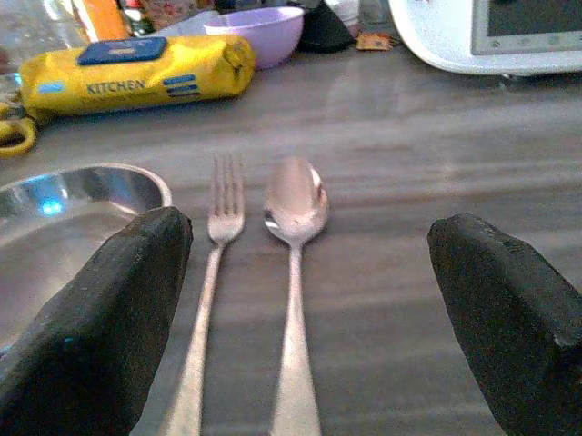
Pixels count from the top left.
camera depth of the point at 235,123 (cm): 37.3
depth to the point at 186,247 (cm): 9.6
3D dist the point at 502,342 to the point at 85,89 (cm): 43.8
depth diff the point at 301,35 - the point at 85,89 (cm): 16.2
